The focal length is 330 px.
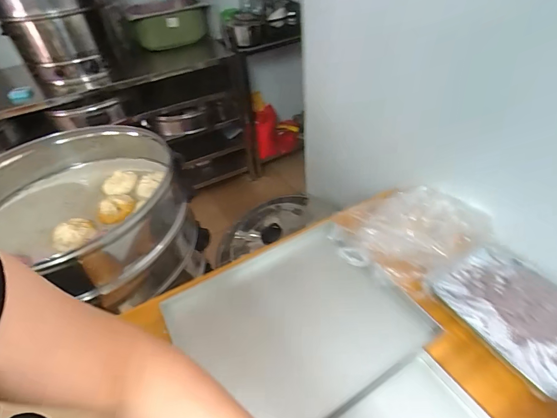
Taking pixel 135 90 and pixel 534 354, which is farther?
pixel 135 90

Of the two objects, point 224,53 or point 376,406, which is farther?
point 224,53

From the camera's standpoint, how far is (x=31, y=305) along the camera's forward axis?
0.229 meters

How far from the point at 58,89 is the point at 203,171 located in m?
0.978

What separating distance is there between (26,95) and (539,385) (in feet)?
6.570

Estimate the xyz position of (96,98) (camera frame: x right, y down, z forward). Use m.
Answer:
(-0.905, -0.548, 1.615)

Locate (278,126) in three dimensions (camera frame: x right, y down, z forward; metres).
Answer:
(0.001, -0.599, 2.383)

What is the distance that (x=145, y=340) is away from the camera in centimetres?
31.1

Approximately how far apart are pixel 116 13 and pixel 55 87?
49.0cm

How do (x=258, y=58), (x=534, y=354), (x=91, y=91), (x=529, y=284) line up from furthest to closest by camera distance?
(x=258, y=58)
(x=91, y=91)
(x=529, y=284)
(x=534, y=354)

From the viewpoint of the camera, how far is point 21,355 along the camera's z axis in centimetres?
22.0

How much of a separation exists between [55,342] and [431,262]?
616 mm

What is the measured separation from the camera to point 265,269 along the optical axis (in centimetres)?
68.8

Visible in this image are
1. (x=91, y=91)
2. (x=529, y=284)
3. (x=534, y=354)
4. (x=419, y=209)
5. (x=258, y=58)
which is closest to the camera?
(x=534, y=354)

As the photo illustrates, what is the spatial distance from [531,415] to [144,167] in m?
1.019

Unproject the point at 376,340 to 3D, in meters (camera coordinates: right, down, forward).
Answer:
(0.170, 0.229, 0.569)

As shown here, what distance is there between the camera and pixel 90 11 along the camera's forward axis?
5.228ft

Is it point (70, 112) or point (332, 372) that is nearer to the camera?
point (332, 372)

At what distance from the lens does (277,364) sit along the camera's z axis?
570 mm

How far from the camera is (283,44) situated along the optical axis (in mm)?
1794

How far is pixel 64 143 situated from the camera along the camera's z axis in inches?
36.37

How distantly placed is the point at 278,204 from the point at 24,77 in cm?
163.9

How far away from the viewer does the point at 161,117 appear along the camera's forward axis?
70.65 inches
